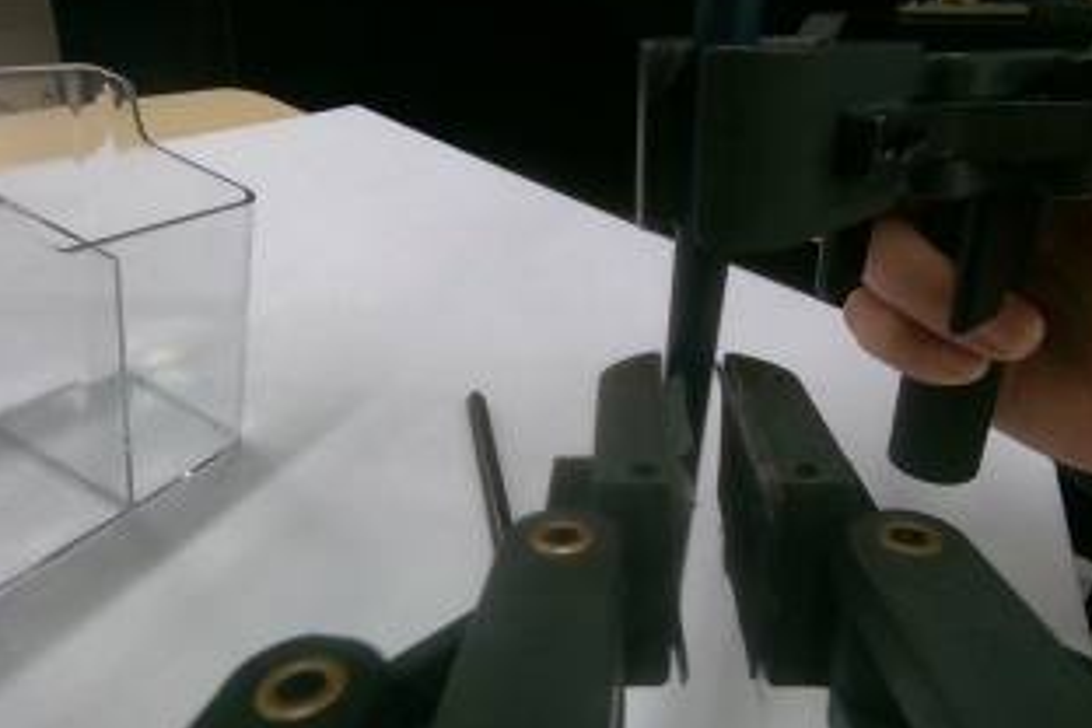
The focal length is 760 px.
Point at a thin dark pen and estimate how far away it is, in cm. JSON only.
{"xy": [488, 439], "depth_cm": 27.1}
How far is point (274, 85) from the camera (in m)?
1.112
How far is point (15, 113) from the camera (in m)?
0.188
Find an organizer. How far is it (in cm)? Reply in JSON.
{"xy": [64, 239], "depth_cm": 15.5}
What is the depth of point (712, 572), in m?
0.258
